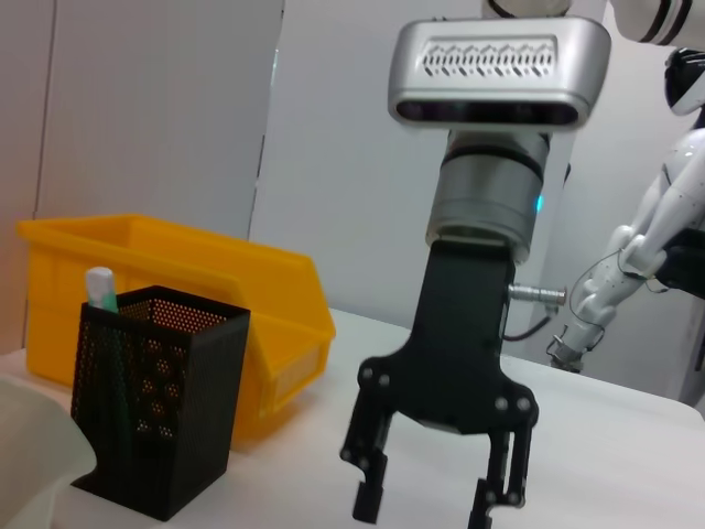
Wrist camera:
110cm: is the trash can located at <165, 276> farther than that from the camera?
No.

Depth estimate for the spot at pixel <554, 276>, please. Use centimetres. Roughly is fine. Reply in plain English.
The spot at pixel <554, 276> sits 251cm from the camera.

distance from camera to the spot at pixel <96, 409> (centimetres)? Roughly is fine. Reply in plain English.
The camera is separated from the spot at pixel <96, 409> by 38cm.

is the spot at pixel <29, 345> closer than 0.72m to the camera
Yes.

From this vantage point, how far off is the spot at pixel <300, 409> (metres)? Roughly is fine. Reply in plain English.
The range from the camera to the spot at pixel <300, 409> is 0.56m.

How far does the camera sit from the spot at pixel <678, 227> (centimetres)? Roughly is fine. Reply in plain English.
In this image, the depth of the spot at pixel <678, 227> is roughly 183cm.

